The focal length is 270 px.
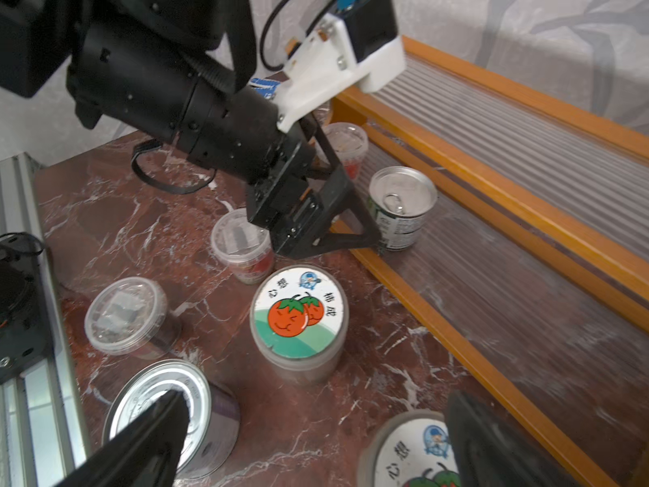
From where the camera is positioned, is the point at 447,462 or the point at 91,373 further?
the point at 91,373

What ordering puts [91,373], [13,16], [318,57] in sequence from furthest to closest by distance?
[91,373] → [318,57] → [13,16]

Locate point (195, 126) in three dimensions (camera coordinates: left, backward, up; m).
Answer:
(0.077, -0.160, 0.065)

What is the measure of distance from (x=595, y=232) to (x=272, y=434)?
0.293 metres

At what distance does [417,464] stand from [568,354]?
231 millimetres

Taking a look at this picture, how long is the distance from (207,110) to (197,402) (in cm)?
18.6

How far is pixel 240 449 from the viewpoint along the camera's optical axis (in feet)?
0.814

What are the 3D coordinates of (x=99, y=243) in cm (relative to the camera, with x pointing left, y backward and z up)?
(31.8, -37.4, 0.0)

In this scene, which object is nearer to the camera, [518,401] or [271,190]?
[271,190]

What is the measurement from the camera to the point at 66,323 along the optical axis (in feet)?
1.023

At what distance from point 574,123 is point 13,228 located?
0.701 metres

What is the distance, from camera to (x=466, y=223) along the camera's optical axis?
1.277 feet

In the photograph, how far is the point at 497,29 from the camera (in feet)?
1.558

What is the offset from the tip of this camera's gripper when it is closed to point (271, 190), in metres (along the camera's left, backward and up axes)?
(0.031, -0.079, 0.083)

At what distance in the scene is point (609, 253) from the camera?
6.79 inches

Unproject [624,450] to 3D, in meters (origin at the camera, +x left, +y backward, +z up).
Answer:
(-0.265, -0.250, -0.171)

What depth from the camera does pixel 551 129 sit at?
250 mm

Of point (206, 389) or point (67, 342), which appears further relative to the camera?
point (67, 342)

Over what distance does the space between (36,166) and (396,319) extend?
2.227 feet

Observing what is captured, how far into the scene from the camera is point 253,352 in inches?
11.61

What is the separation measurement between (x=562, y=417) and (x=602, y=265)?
0.175 meters

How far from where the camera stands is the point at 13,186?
0.437m

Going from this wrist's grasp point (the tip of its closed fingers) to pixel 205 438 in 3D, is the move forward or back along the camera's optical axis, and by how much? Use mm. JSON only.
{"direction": "forward", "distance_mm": 91}

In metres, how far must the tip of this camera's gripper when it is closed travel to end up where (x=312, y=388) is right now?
0.200

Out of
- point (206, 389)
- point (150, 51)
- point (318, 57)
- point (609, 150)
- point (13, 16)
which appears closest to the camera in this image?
point (13, 16)

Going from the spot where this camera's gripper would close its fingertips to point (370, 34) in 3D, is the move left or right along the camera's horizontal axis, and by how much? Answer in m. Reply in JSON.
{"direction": "right", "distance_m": 0.030}

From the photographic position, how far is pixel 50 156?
51.3 centimetres
